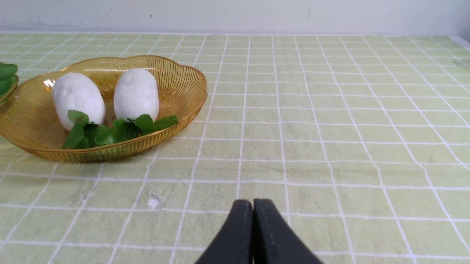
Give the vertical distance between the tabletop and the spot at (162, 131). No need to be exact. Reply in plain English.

Relative to the tabletop, the height of the spot at (162, 131) is 3 cm.

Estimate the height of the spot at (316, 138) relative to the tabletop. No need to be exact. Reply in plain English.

Measured up from the tabletop, the spot at (316, 138) is at 0 cm.

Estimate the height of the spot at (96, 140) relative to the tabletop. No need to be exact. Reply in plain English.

The spot at (96, 140) is 3 cm above the tabletop.

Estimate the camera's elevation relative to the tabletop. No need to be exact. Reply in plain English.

The lens's height over the tabletop is 23 cm.

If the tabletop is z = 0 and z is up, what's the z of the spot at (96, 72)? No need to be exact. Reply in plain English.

Measured up from the tabletop, the spot at (96, 72) is at 2 cm.

